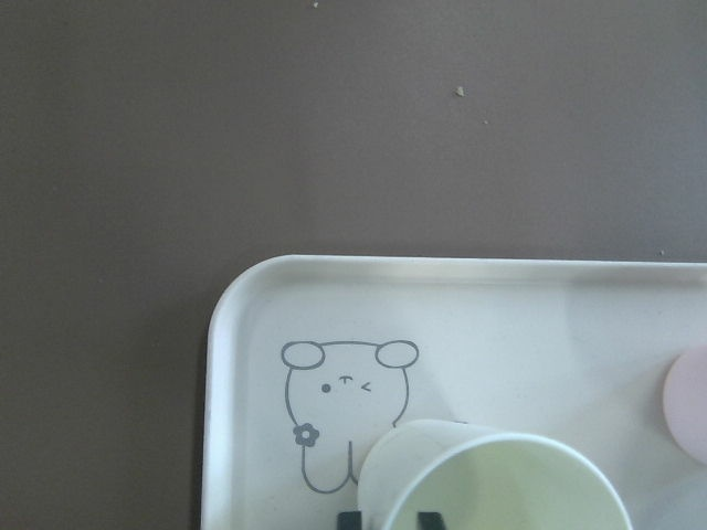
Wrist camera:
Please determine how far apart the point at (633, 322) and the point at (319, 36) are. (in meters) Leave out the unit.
0.201
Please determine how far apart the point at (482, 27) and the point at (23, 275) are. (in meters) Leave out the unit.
0.238
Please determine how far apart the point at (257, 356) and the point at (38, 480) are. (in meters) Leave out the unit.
0.097
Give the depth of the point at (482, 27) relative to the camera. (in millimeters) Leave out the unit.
254
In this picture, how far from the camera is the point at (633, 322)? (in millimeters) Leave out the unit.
244
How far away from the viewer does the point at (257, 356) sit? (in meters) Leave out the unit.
0.218
